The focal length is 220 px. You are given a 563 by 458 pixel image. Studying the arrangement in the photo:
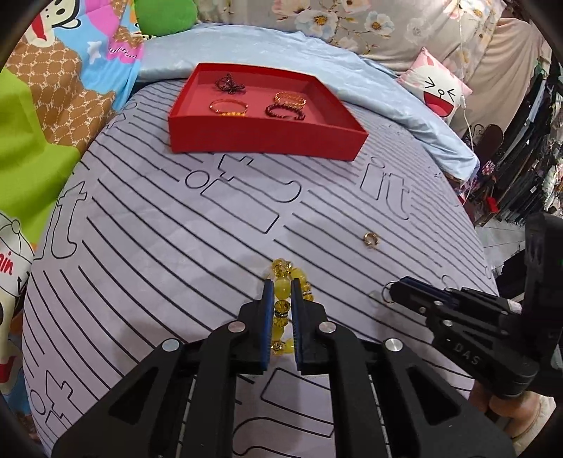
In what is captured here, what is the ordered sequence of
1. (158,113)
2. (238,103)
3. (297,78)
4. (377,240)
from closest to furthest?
(377,240) < (158,113) < (238,103) < (297,78)

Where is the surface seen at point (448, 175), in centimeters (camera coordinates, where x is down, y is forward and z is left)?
(-17.5, 54.6, -55.2)

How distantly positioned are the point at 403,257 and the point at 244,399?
0.212m

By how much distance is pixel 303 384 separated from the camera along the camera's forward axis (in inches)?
5.02

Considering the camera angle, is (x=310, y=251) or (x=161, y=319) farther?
(x=310, y=251)

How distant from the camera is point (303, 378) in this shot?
0.131 metres

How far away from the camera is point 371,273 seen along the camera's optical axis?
195 mm

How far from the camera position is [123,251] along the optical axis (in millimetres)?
146

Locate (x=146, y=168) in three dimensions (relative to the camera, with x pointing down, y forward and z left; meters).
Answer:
(-0.066, 0.197, 0.147)

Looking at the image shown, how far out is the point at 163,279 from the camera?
0.146m

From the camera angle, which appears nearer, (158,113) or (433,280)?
(433,280)

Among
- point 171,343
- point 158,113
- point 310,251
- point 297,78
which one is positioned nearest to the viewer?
point 171,343

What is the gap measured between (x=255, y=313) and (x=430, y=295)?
0.451ft

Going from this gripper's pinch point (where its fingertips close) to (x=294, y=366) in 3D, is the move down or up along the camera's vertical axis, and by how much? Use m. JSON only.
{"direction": "down", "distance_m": 0.065}

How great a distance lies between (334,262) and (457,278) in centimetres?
20.2

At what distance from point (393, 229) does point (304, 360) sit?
21.8 cm

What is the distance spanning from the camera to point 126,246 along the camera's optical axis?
0.490 ft

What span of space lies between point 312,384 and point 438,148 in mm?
716

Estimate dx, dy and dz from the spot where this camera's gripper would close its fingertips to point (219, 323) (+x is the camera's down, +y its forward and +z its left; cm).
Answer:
(3.3, 1.0, 4.4)

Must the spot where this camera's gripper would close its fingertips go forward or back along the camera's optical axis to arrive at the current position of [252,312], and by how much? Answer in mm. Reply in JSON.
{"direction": "back", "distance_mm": 41}

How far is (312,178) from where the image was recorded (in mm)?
245

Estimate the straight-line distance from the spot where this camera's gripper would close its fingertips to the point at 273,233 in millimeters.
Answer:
70

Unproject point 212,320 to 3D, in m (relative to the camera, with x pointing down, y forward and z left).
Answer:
(0.066, 0.141, 0.050)

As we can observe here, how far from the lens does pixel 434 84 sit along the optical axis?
2.390 ft

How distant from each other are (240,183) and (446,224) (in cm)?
31.7

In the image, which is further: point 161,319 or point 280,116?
point 280,116

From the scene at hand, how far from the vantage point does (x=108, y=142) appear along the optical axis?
20.3 centimetres
